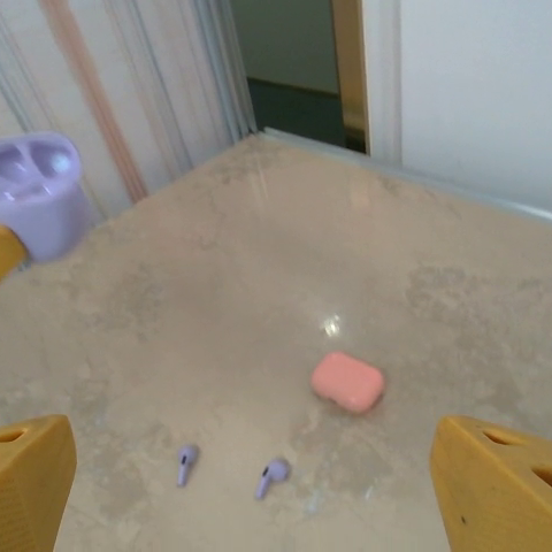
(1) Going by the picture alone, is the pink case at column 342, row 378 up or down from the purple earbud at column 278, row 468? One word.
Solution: up
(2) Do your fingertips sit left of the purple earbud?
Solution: Yep.
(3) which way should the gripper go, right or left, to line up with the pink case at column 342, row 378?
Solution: right
